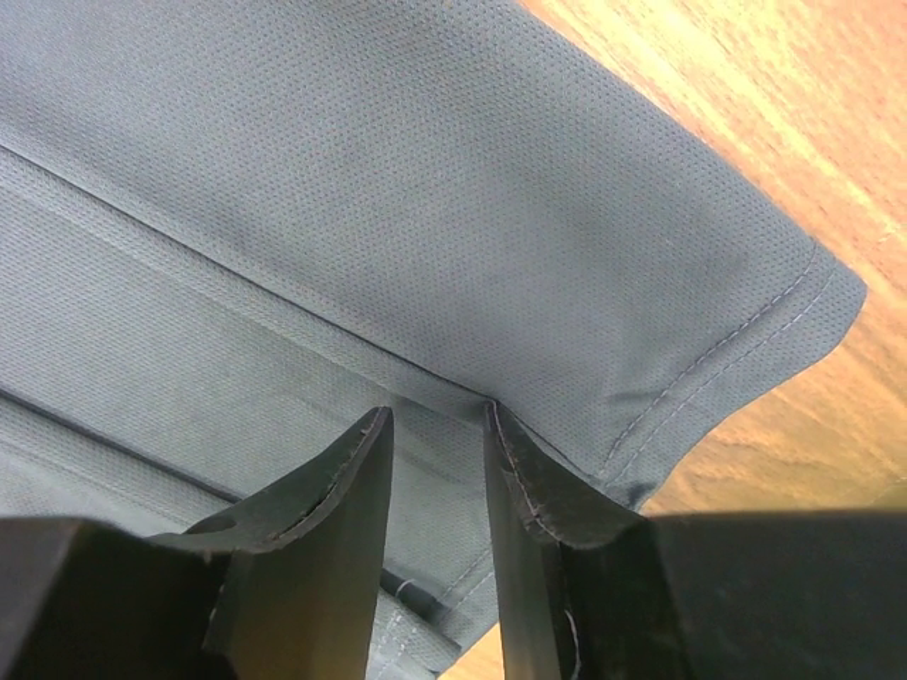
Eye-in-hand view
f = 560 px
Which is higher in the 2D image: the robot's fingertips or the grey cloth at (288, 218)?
the grey cloth at (288, 218)
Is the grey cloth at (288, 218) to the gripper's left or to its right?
left
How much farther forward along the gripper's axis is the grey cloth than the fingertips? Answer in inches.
1.3 inches
